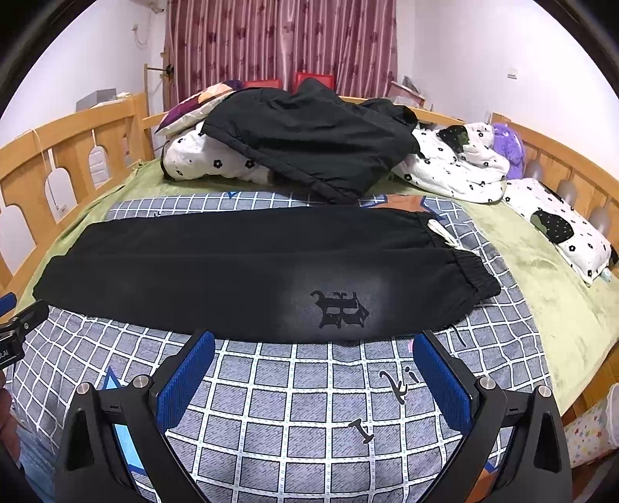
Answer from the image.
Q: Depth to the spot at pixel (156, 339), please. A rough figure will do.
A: 25 centimeters
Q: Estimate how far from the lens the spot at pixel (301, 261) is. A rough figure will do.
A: 35 centimeters
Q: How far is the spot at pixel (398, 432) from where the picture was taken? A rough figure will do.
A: 19 centimeters
